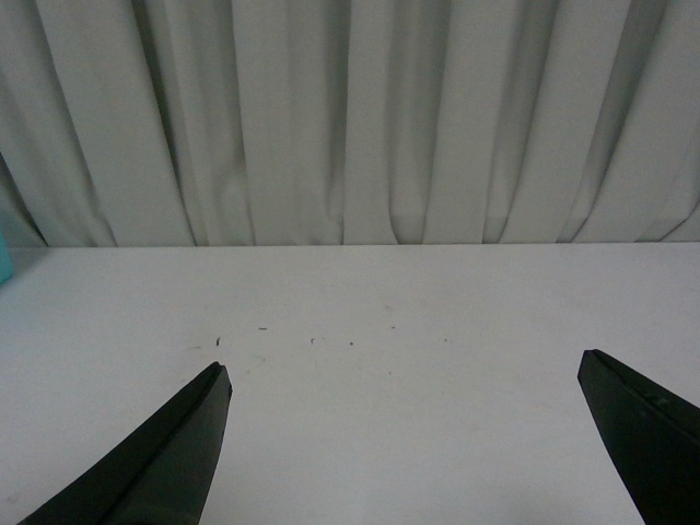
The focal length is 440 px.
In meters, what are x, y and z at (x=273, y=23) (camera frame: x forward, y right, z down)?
(0.483, -0.085, -0.273)

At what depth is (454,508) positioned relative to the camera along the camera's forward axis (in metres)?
0.330

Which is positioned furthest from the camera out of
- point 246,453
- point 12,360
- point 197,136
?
point 197,136

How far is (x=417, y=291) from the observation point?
58.5 centimetres

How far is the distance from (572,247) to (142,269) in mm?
656

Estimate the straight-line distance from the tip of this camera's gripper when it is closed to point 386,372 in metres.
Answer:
0.363

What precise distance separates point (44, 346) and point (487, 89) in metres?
0.598

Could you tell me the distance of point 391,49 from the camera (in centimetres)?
51.2

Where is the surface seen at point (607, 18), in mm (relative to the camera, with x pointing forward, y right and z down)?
(483, 288, -280)

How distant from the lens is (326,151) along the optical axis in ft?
1.901

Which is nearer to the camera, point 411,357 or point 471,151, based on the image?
point 411,357

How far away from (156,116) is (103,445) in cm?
39.2

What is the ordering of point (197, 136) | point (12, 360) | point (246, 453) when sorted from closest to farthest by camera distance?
point (246, 453) → point (12, 360) → point (197, 136)

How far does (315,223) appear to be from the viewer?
24.94 inches

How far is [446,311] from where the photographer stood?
54.4 centimetres

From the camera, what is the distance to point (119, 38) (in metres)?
0.493

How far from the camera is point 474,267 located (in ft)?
2.096

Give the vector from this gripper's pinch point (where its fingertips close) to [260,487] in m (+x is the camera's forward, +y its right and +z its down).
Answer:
(0.245, -0.079, 0.153)

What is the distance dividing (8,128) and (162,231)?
22.2 cm

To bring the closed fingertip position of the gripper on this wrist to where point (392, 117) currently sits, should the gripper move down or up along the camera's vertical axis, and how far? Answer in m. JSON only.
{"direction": "up", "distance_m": 0.216}

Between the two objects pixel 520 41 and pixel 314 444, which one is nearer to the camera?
pixel 314 444

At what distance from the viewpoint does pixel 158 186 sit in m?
0.601

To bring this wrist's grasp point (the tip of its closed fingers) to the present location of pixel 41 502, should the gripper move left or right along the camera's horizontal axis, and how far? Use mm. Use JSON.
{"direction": "left", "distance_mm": 248}

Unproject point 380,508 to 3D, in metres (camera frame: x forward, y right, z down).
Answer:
(0.331, 0.023, 0.184)

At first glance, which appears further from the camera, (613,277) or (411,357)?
(613,277)

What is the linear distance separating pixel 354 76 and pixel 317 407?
37.9 centimetres

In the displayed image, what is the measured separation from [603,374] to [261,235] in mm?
586
